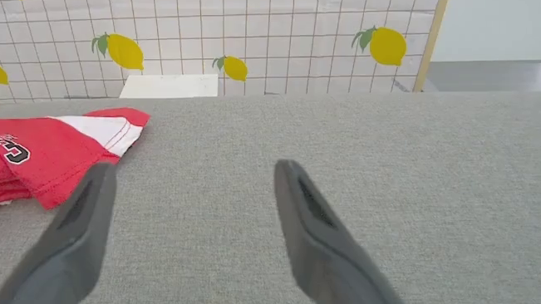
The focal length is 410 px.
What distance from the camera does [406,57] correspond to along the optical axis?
3.146ft

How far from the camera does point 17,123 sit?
296 mm

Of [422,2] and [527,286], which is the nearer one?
[527,286]

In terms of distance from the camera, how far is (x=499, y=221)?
0.996ft

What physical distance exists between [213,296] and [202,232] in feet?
0.162

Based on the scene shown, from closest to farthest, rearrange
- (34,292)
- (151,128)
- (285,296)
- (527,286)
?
(34,292) < (285,296) < (527,286) < (151,128)

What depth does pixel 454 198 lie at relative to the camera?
31.9 centimetres

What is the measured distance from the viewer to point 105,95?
93.7cm

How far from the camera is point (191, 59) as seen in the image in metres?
0.905

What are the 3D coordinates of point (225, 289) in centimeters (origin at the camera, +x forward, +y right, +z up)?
(23.9, -2.7, -8.1)

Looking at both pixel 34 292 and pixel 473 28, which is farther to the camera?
pixel 473 28

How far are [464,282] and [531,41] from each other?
112.1 cm

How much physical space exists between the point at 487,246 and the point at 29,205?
1.034 ft

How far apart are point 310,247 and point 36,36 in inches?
37.35

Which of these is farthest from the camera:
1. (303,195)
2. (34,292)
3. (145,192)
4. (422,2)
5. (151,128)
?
(422,2)

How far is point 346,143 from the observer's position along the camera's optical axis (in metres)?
0.370

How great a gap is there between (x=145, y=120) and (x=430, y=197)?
232mm

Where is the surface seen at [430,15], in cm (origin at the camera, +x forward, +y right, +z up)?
(90.6, 32.0, 28.1)

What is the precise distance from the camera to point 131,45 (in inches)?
33.99

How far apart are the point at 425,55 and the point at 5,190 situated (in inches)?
35.51

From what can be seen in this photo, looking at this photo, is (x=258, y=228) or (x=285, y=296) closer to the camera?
(x=285, y=296)

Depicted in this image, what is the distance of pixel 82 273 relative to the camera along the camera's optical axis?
0.253 feet

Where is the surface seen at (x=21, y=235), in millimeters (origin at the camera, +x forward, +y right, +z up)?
(257, -175, -60)
